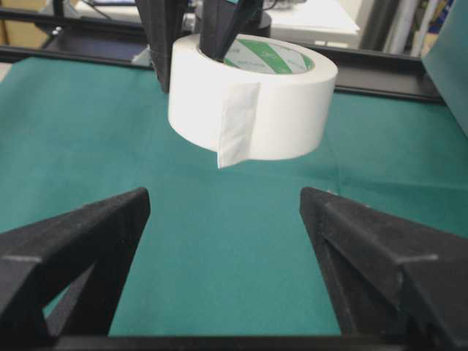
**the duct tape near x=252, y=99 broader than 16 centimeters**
Nope.

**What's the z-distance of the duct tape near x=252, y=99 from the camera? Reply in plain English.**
The duct tape near x=252, y=99 has a depth from the camera of 27 centimeters.

